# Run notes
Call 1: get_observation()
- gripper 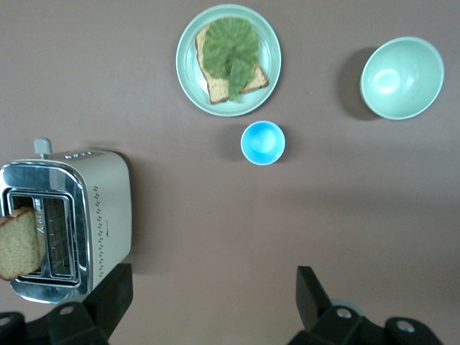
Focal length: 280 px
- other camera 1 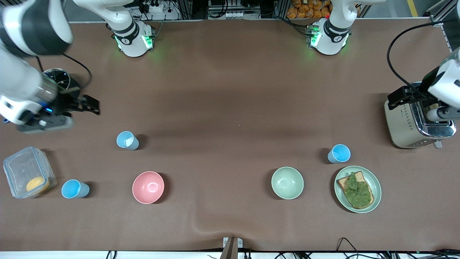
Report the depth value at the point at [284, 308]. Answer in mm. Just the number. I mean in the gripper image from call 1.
640

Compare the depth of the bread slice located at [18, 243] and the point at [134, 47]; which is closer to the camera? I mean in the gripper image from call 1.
bread slice located at [18, 243]

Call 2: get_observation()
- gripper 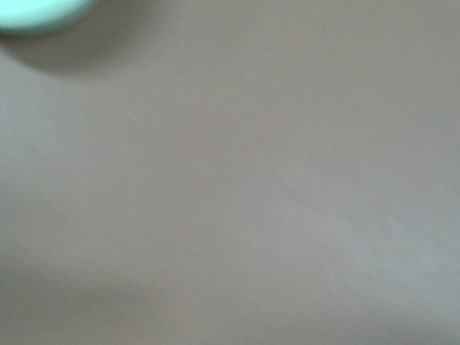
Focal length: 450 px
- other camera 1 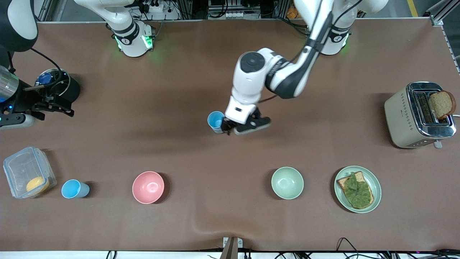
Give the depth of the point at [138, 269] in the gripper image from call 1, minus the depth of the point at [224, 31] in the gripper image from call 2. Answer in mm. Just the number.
303

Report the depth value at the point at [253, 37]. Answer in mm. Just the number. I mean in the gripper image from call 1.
503

